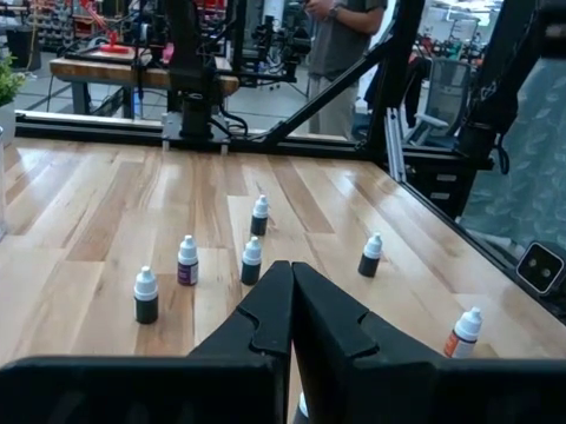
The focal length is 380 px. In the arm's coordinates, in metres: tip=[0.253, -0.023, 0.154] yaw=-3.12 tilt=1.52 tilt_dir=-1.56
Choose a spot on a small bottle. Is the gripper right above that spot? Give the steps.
Small bottle: pixel (189, 249)
Going straight down, the gripper lands: below the picture
Error right in the picture ≈ -0.065 m
Error up in the picture ≈ 0.218 m
Picture right, in the arm's axes = (cos(yaw), sin(yaw)) = (cos(-3.12), sin(-3.12)) = (-1.000, -0.022)
Picture up, in the arm's axes = (-sin(yaw), cos(yaw)) = (0.022, -1.000)
Move = error right · picture right + error up · picture up = -0.065 · (-1.000, -0.022) + 0.218 · (0.022, -1.000) = (0.070, -0.217) m
Goal = tip + move = (0.253, -0.023) + (0.070, -0.217) = (0.323, -0.240) m
Length of the move = √(0.070² + (-0.217)²) = 0.228 m
Lined up (within 0.02 m)? 0.228 ≥ 0.02, so no
